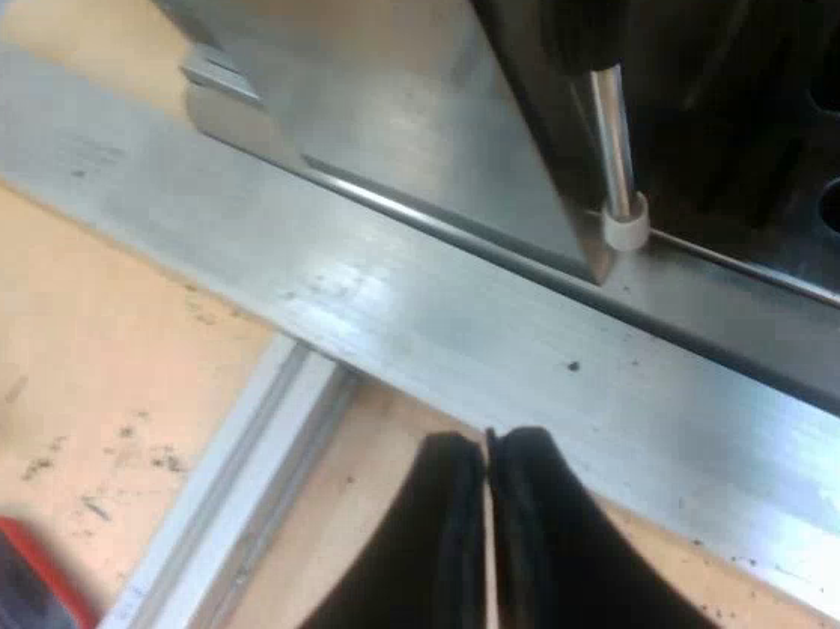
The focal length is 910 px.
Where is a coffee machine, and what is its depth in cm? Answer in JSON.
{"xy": [393, 88], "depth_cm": 23.2}
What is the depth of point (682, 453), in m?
0.26
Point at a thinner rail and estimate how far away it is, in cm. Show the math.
Position in the image: (243, 479)
Edge pixels: (190, 478), (275, 528)
Size in the image = √((275 - 190)² + (528 - 478)²) = 99 px
Actual size ≈ 3.5 cm
Depth = focal length × actual size / size in the image = 910 × 3.5 / 99 = 32.2 cm
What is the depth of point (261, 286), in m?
0.31
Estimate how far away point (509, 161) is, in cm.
23.3
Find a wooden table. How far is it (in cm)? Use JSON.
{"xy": [92, 358], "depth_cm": 37.0}
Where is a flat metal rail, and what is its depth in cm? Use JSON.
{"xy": [559, 358], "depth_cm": 27.9}
